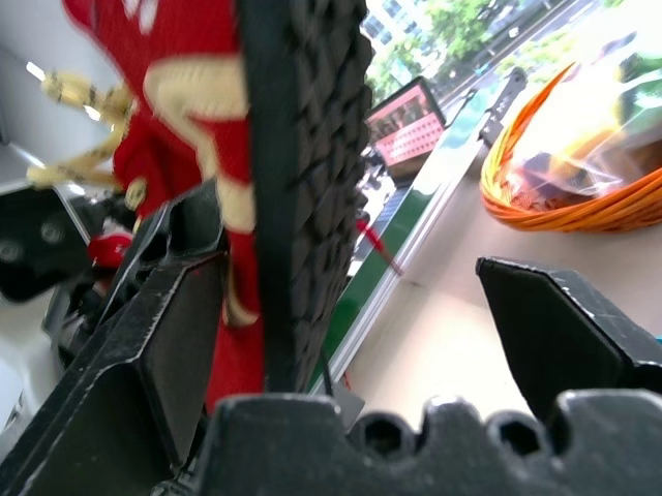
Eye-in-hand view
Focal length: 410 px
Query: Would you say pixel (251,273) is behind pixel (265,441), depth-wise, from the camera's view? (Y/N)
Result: Y
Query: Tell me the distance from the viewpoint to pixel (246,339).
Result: In this image, the depth of pixel (246,339) is roughly 11.8 cm.
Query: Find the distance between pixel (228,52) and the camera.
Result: Pixel (228,52) appears at a camera distance of 8.1 cm.
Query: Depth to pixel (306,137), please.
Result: Judging by eye, pixel (306,137) is 9.3 cm from the camera.
